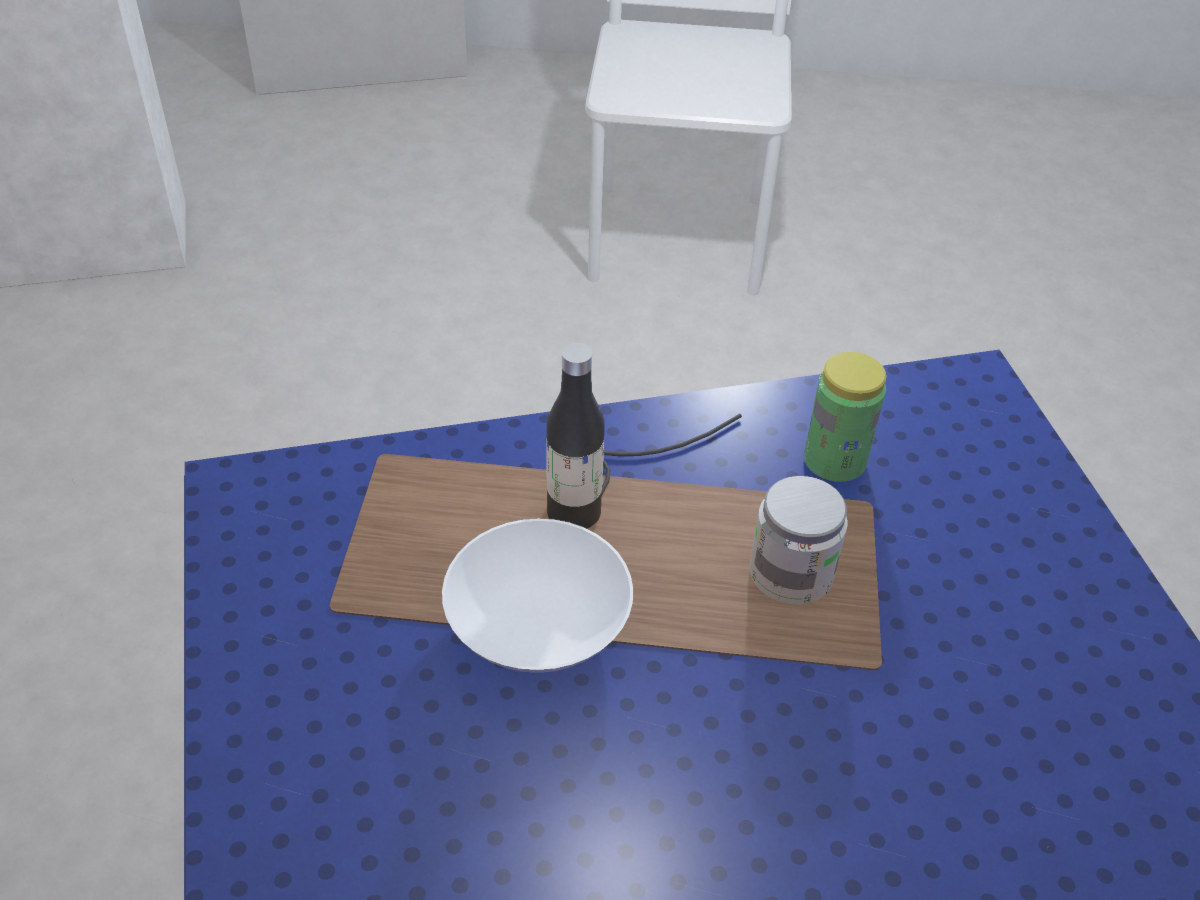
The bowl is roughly 19 cm across.
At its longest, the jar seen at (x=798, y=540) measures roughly 13 cm.
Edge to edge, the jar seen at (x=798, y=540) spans 9 cm.
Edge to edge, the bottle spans 6 cm.
